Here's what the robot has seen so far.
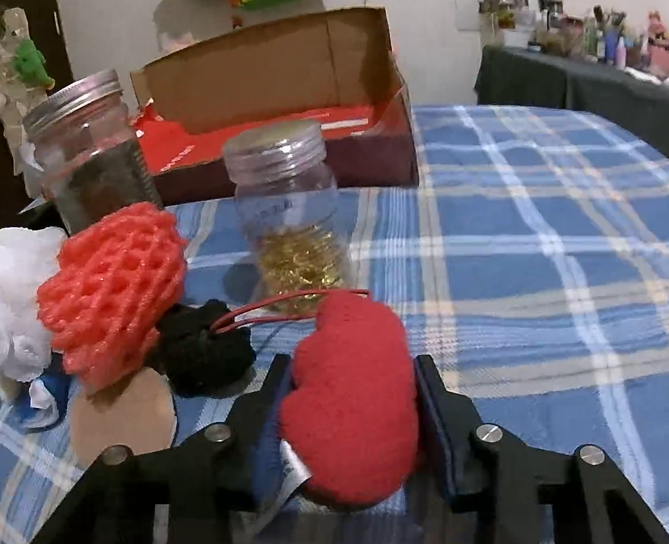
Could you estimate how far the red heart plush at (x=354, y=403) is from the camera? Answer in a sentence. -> The z-distance from the camera to the red heart plush at (x=354, y=403) is 9.2cm.
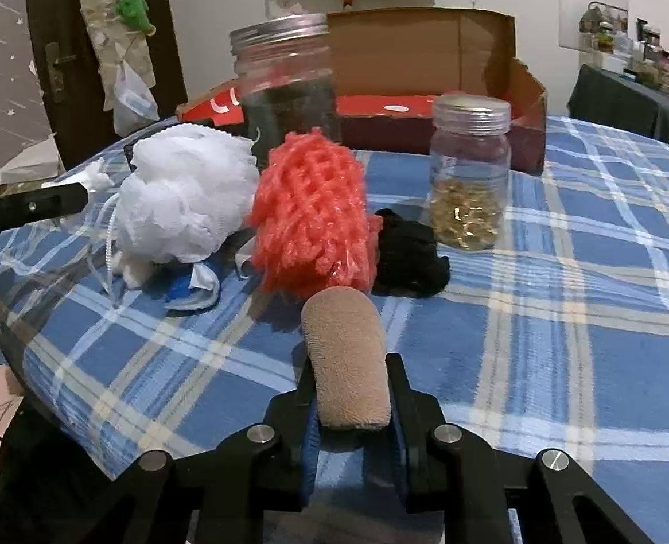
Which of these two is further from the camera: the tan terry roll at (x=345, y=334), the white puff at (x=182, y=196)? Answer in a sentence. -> Of the tan terry roll at (x=345, y=334) and the white puff at (x=182, y=196), the camera is farther from the white puff.
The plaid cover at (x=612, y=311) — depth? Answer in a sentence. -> The plaid cover at (x=612, y=311) lies at roughly 13.1cm from the camera.
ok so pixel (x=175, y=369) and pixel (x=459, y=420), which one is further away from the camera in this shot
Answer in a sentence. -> In this photo, of pixel (x=175, y=369) and pixel (x=459, y=420), the more distant one is pixel (x=175, y=369).
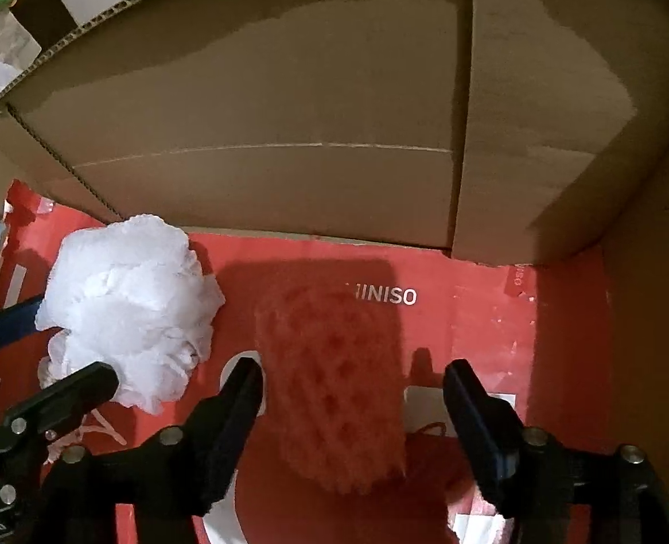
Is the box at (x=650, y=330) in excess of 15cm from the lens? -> Nope.
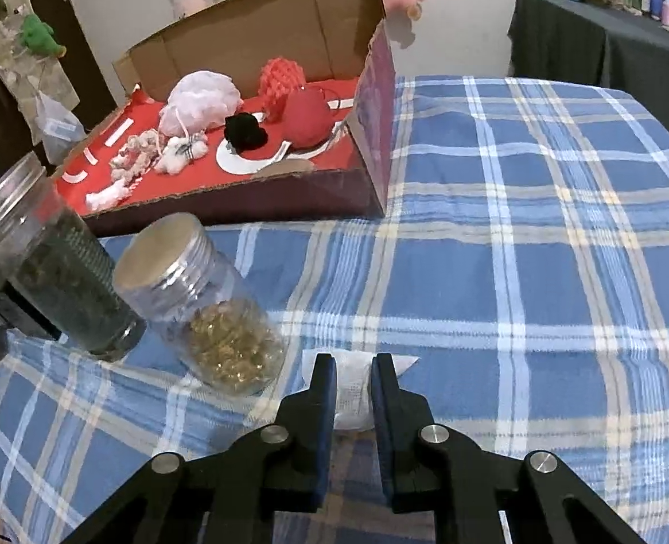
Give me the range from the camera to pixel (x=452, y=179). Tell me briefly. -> From the lens, pixel (x=452, y=179) is about 21.8cm away.
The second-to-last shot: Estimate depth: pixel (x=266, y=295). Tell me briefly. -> Along the camera's viewing axis, pixel (x=266, y=295) is 17.5cm out.
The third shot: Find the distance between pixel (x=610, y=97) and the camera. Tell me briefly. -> The depth of pixel (x=610, y=97) is 6.3cm.
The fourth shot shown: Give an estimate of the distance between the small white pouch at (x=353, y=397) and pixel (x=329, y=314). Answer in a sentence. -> The vector from the small white pouch at (x=353, y=397) to pixel (x=329, y=314) has a length of 5.1cm.
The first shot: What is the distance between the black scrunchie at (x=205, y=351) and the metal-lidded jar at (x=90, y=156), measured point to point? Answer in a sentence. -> In the real scene, the black scrunchie at (x=205, y=351) and the metal-lidded jar at (x=90, y=156) are separated by 10.7cm, point to point.
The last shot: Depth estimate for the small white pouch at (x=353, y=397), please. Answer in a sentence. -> Looking through the camera, the small white pouch at (x=353, y=397) is about 13.3cm away.
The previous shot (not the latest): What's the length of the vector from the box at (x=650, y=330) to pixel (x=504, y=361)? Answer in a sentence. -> The real-world distance between the box at (x=650, y=330) and pixel (x=504, y=361) is approximately 7.0cm.
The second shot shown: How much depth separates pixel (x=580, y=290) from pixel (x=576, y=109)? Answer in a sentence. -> Relative to the camera, pixel (x=576, y=109) is deeper than pixel (x=580, y=290) by 85.4cm.
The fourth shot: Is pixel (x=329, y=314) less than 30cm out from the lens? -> Yep.
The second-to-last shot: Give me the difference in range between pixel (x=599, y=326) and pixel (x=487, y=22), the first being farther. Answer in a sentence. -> Along the optical axis, pixel (x=599, y=326) is offset behind pixel (x=487, y=22) by 5.2cm.
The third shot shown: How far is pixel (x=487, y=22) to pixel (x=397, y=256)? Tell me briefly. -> The Euclidean distance from pixel (x=487, y=22) to pixel (x=397, y=256) measures 11.8cm.
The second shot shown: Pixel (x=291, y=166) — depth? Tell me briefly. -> The camera's distance to pixel (x=291, y=166) comes out to 14.0cm.
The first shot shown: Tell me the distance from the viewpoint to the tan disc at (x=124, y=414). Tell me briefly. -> The tan disc at (x=124, y=414) is at a depth of 11.1cm.
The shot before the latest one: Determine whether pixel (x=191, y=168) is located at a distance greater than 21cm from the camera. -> Nope.
